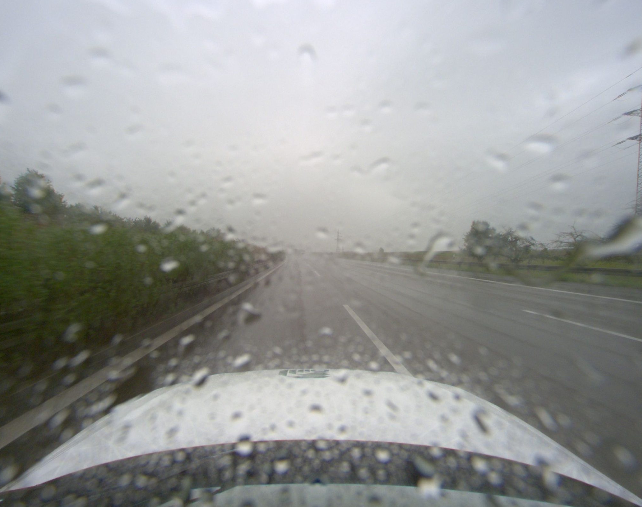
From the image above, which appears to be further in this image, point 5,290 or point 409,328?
point 409,328

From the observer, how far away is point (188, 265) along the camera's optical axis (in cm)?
887

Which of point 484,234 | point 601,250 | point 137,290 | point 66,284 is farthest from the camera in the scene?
point 484,234

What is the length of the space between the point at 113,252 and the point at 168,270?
1.44 metres

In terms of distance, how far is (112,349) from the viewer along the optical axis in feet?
15.7

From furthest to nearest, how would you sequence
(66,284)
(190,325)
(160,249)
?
(160,249), (190,325), (66,284)

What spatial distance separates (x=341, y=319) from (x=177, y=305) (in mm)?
4565

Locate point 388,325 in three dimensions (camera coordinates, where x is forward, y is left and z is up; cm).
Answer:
(648, -136, -146)

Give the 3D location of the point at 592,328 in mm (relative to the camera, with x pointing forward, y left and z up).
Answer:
(6282, -5109, -1409)

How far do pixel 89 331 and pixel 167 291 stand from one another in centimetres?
292

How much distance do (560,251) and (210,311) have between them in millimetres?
49495

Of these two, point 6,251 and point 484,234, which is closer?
point 6,251

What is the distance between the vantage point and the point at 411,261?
39.7 meters

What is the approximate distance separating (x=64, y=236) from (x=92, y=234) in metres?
0.57

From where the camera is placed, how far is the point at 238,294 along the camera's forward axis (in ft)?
38.2

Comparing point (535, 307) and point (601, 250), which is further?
point (601, 250)

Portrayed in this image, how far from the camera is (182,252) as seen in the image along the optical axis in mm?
8722

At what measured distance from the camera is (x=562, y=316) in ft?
24.6

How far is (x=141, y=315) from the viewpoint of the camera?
20.3ft

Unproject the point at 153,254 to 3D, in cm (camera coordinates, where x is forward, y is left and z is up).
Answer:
(736, 416, -3)

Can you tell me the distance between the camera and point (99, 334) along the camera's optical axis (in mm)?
5018

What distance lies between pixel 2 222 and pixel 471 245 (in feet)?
196

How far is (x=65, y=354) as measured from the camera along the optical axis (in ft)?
13.8
